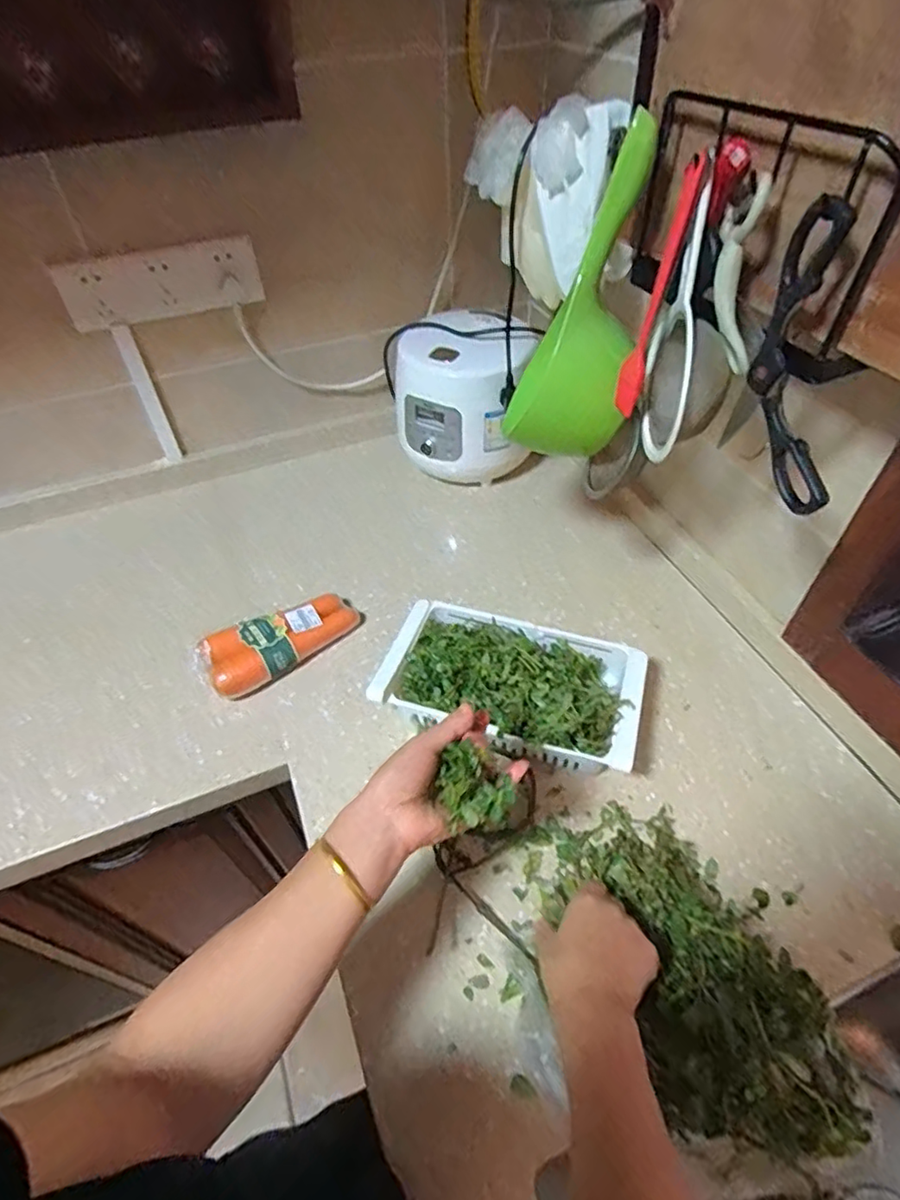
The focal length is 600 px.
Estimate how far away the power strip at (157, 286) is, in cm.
81.4
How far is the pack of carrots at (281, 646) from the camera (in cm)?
75.9
